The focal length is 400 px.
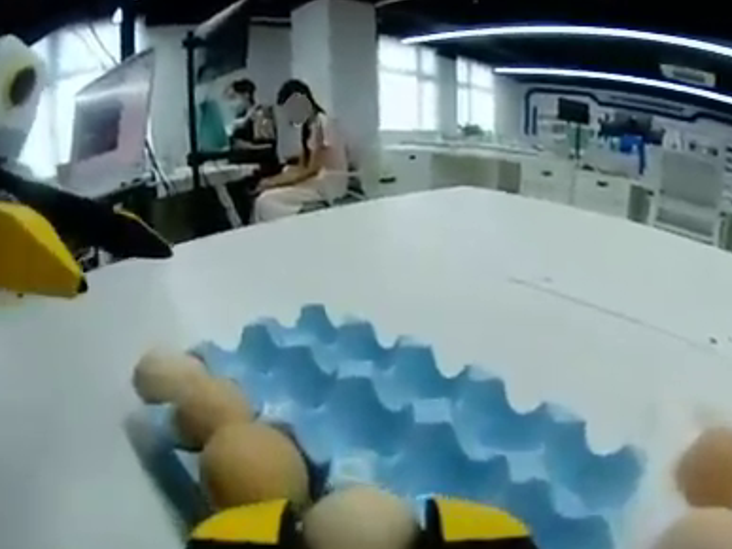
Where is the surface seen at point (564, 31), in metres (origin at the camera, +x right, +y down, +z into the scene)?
(2.416, -3.071, 3.780)

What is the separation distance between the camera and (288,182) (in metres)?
2.214

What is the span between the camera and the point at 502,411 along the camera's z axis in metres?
0.182

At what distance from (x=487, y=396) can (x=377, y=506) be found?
104 millimetres

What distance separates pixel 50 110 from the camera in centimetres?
280.8

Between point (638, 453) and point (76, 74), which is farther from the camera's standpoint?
point (76, 74)

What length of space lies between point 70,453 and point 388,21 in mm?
5698

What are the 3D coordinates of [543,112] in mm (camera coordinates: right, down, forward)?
(2917, -2746, 5741)

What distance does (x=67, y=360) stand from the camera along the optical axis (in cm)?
26.3

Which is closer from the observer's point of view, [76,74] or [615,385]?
[615,385]

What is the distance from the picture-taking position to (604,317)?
330mm

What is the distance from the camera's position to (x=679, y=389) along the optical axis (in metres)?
0.216

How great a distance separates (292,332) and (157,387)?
0.109m

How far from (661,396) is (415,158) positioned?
314.5cm

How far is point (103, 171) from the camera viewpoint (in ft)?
2.034

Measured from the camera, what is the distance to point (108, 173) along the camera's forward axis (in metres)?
0.611

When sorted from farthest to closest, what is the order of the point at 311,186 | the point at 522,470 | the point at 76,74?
the point at 76,74, the point at 311,186, the point at 522,470
